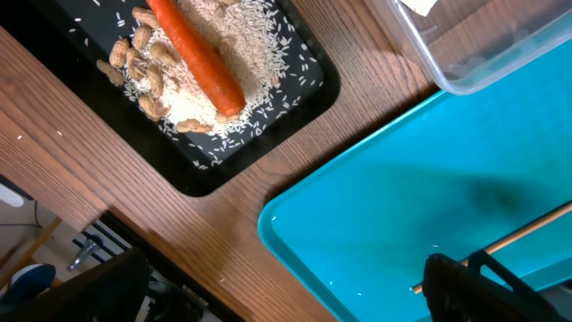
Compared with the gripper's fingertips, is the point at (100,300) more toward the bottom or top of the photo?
The point at (100,300) is closer to the bottom edge than the gripper's fingertips.

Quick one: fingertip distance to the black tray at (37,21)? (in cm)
30.2 centimetres.

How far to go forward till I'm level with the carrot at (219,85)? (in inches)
I'd say 6.8 inches.

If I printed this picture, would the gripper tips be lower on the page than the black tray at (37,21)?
Yes.

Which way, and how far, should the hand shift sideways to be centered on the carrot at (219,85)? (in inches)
Around 2.2 inches to the left.

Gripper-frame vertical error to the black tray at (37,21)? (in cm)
It's 7.2 centimetres up.

